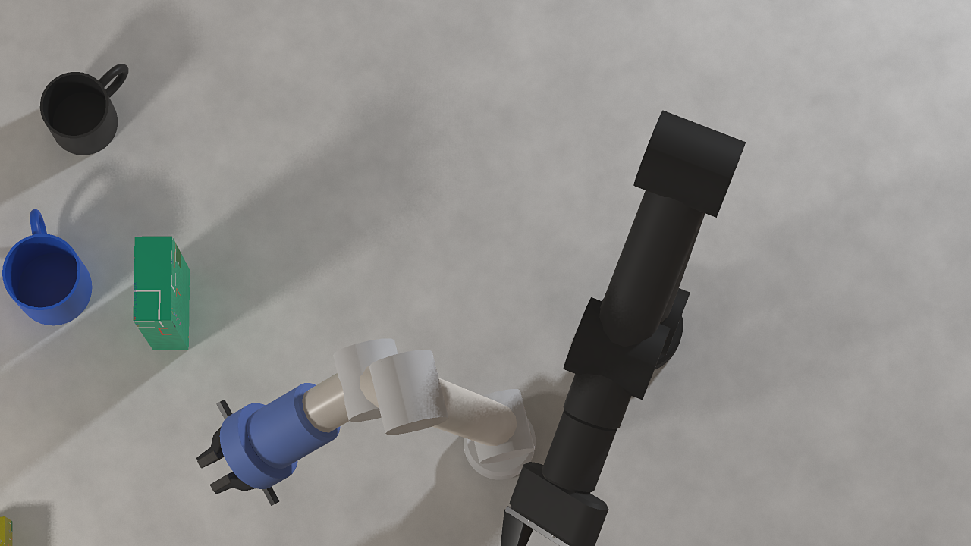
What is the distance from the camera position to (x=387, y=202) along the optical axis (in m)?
3.09

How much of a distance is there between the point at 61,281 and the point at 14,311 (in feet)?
0.20

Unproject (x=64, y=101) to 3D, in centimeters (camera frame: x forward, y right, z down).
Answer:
(311.3, -46.6, -19.0)

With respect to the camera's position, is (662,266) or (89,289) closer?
(662,266)

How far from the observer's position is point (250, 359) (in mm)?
3059

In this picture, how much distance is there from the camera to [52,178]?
3.10 meters

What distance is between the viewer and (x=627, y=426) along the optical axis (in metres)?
3.04

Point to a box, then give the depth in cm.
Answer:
(161, 293), 289.5 cm

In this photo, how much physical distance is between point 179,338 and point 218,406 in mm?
296

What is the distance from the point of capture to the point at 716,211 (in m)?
2.48

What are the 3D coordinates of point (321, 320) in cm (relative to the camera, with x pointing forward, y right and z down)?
(306.7, -17.9, 5.2)

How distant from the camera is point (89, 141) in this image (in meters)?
3.06

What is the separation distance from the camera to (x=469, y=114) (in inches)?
122.56

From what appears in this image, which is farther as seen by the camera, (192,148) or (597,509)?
(192,148)

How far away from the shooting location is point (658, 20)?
3.13m

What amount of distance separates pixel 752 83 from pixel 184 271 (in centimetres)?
66.1

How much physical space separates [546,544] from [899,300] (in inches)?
18.49

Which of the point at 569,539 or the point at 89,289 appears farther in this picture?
the point at 89,289
